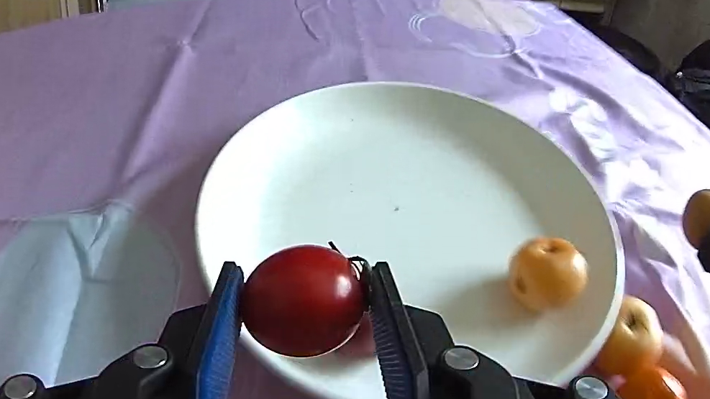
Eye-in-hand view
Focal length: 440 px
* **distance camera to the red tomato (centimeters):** 10.5
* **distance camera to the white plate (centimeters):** 32.2
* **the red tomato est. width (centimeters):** 3.2
